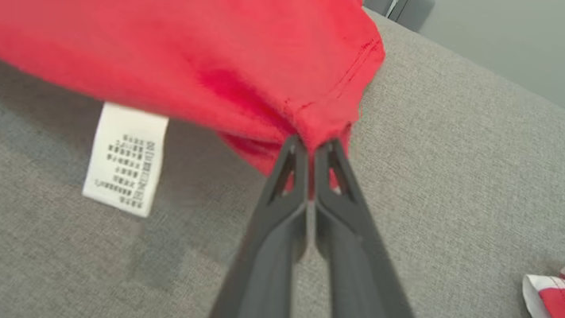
Query: How far is pixel (25,222) to pixel (501,253) in millimeters? Number only.
Result: 265
Query: Depth to pixel (205,185), please. [millimeters] Number only.
Result: 223
Query: Estimate, in the real 3D scene, the distance from pixel (205,185) to pixel (178,260). [millimeters] Number only.
Result: 42
